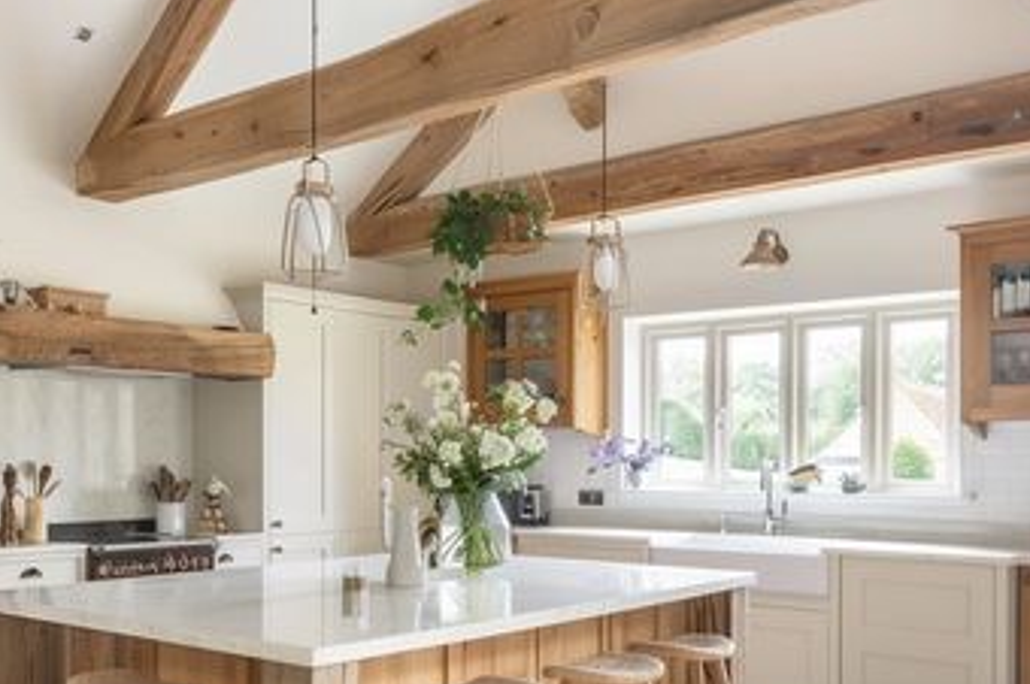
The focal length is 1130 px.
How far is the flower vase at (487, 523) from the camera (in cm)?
390.8
